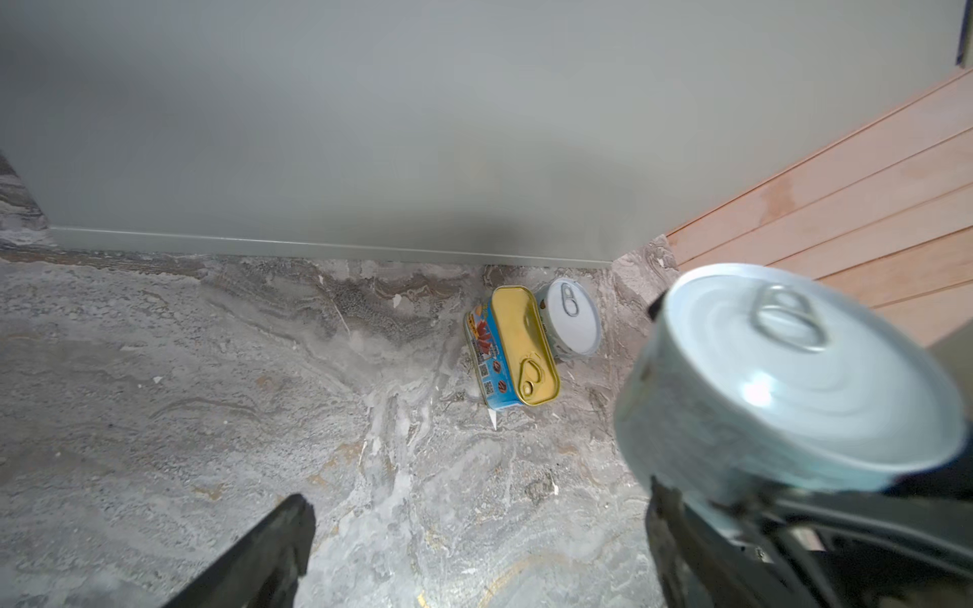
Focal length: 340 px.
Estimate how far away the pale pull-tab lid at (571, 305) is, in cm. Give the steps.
Physical size ≈ 7.4 cm
Edges: (569, 278), (577, 352)
Apparent size = sqrt((577 - 569)^2 + (352 - 278)^2) = 74 px
Distance from the camera = focal length * physical size / apparent size = 340 * 7.4 / 74 = 34.0 cm
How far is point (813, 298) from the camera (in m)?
0.121
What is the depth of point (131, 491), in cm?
17.5
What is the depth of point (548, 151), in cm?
22.3
